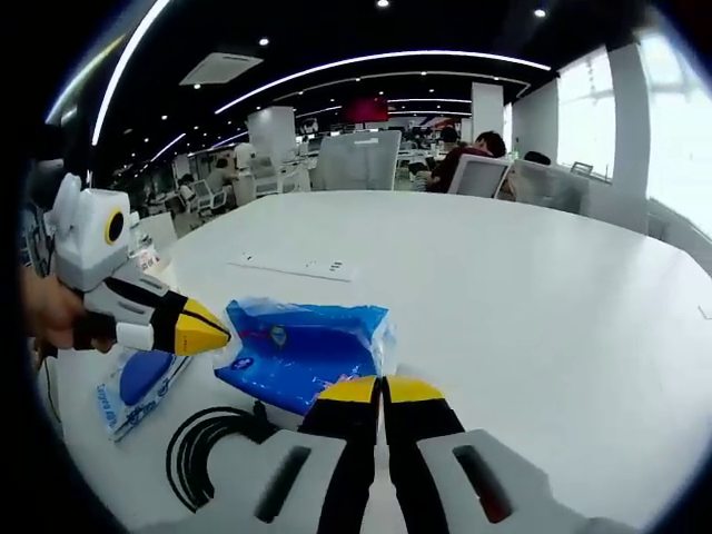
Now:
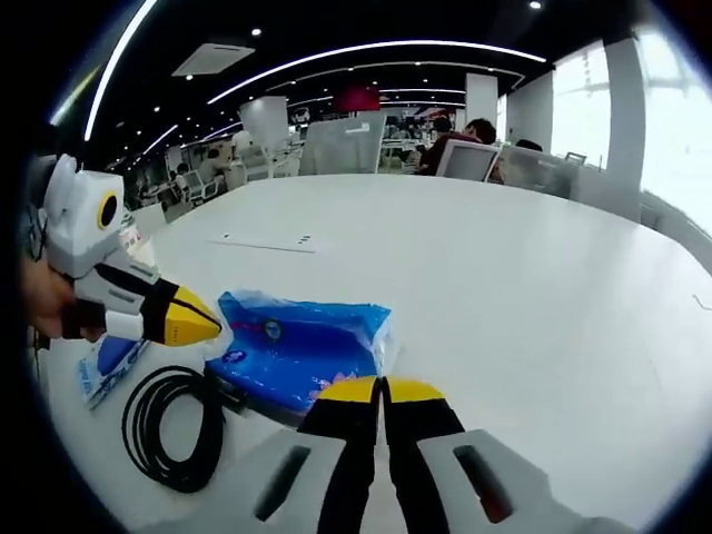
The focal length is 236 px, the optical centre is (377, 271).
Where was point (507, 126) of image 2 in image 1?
[513, 135]
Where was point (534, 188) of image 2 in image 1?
[543, 202]
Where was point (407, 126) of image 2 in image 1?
[414, 136]
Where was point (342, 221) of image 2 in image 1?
[366, 246]
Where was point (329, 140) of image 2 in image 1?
[339, 153]
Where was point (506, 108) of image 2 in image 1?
[512, 117]
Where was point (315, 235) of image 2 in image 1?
[342, 260]
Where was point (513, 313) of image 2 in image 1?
[538, 341]
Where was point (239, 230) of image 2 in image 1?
[260, 251]
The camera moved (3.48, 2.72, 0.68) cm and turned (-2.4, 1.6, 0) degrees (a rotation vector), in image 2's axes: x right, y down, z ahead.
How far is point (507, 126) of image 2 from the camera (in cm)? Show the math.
Match in image 1: (513, 135)
Lens distortion: too large to triangulate
Depth by eye ≈ 418.6 cm
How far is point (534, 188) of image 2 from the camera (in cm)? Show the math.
Match in image 1: (543, 202)
Lens distortion: too large to triangulate
Depth by eye ≈ 97.0 cm
